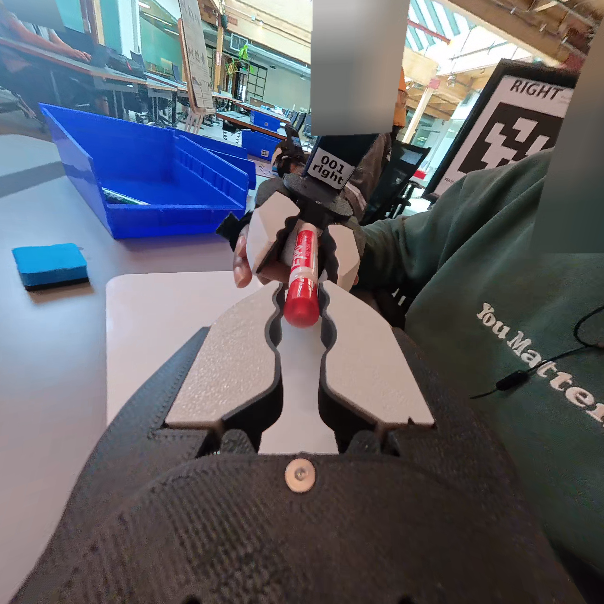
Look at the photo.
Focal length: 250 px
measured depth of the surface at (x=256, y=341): 9 centimeters
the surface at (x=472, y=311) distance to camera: 26 centimeters
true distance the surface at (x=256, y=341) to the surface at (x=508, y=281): 26 centimeters
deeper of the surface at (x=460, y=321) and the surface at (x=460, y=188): The surface at (x=460, y=188)
